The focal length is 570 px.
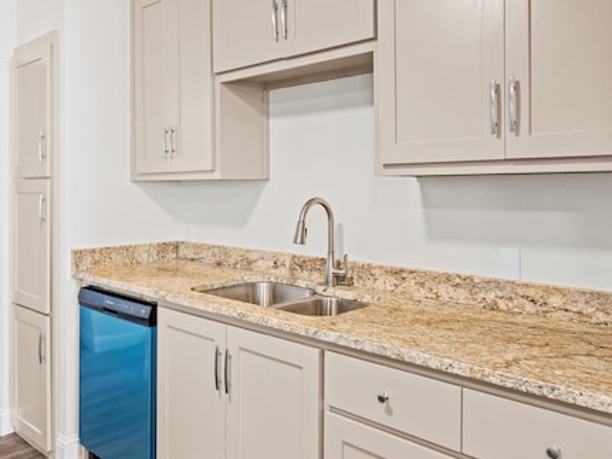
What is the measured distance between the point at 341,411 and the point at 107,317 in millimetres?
1330

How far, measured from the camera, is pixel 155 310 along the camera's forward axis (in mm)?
2288

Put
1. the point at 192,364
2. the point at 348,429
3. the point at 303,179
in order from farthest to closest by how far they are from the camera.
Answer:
the point at 303,179
the point at 192,364
the point at 348,429

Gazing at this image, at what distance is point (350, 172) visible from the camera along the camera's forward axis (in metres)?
2.42

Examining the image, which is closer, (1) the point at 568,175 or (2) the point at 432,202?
(1) the point at 568,175

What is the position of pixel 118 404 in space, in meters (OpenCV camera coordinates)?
(-0.82, 0.76, 2.47)

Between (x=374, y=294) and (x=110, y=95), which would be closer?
(x=374, y=294)

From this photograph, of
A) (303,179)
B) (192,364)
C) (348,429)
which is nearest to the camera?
(348,429)

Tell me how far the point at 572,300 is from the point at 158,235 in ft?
7.02

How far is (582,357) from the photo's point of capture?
4.62 feet

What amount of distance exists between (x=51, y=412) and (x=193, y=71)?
180cm

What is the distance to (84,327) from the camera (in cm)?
268

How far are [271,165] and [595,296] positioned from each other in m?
1.52

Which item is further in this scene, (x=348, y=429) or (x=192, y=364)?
(x=192, y=364)

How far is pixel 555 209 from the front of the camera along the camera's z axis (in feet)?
6.09

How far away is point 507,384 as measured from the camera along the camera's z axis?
1.28 metres

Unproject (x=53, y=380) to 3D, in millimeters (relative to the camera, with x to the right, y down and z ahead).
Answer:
(-1253, 746, 2787)

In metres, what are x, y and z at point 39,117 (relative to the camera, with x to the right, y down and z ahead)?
(-1.33, -0.56, 2.81)

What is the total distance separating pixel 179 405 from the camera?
2186mm

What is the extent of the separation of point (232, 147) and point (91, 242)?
0.88 meters

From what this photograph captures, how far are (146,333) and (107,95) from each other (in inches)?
51.1

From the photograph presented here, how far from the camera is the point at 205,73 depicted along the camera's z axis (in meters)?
2.54

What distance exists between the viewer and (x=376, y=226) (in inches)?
91.7
